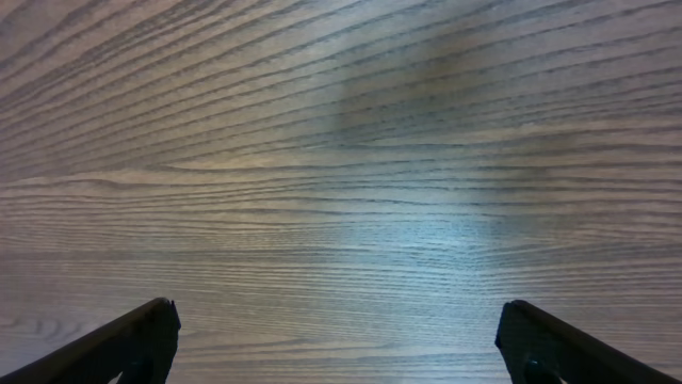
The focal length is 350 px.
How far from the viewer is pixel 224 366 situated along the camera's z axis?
336mm

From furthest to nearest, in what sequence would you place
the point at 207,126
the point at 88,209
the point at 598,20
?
1. the point at 88,209
2. the point at 207,126
3. the point at 598,20

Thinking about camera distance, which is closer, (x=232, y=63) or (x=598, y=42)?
(x=598, y=42)

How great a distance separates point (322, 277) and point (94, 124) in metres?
0.193

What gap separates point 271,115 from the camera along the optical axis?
204 millimetres

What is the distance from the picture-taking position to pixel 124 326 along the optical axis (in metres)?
0.073

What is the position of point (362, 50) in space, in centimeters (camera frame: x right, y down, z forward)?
(1.3, -7.1, 17.5)

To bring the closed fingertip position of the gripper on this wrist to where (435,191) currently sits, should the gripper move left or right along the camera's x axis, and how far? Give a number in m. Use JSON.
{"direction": "right", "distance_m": 0.057}

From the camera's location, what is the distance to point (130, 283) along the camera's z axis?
12.29 inches

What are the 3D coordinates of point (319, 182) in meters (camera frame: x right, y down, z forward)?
(-0.012, -0.005, 0.217)

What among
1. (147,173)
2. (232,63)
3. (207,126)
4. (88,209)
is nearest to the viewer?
(232,63)

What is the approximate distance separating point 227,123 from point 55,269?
264 mm

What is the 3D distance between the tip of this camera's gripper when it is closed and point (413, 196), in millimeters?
124

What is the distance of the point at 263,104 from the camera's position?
202 millimetres

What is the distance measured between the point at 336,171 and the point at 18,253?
0.342 meters

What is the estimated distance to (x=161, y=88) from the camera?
21.3cm

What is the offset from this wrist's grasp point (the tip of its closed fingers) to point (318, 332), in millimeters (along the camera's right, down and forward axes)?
(-16, 80, 186)

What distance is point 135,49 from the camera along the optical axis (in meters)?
0.206

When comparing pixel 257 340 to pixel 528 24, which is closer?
pixel 528 24

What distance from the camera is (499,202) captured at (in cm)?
19.4

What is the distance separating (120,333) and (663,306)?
26.9 cm

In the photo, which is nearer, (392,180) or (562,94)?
(562,94)

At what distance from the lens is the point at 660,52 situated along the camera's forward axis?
0.147m

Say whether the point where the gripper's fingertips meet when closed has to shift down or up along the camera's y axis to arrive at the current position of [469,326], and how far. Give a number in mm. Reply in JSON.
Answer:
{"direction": "down", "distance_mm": 60}

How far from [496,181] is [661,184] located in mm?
76

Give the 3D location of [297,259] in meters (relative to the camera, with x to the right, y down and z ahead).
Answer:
(-0.029, 0.050, 0.250)

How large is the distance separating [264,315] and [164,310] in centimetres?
21.2
